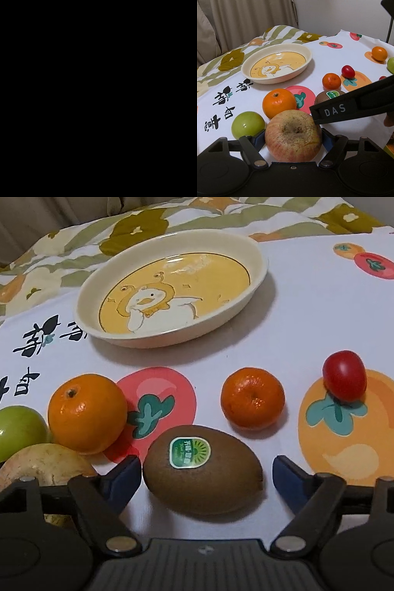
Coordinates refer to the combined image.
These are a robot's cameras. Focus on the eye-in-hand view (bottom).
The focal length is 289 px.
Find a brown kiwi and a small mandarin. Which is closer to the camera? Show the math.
Brown kiwi: at (203, 470), depth ≈ 12.2 cm
Small mandarin: at (252, 397), depth ≈ 16.5 cm
Depths: 12.2 < 16.5
Answer: brown kiwi
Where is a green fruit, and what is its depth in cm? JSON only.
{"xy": [14, 433], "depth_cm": 16.9}
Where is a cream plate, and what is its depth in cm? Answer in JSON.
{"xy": [261, 267], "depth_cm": 24.0}
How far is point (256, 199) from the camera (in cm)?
90.1
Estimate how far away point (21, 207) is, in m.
0.932
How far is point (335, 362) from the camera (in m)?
0.175
